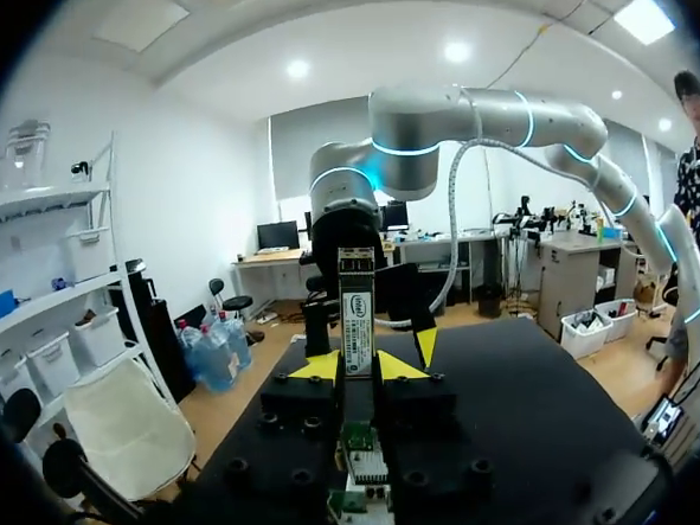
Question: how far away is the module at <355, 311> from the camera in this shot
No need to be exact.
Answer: Around 0.11 metres

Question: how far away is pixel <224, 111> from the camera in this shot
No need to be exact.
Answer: Around 2.36 metres

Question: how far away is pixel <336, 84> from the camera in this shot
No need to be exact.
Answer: Around 2.26 metres

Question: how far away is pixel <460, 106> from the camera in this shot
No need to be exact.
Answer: Around 0.25 metres

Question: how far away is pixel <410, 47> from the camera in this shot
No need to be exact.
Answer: Around 1.56 metres

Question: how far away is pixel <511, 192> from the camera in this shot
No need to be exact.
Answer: Around 2.45 metres

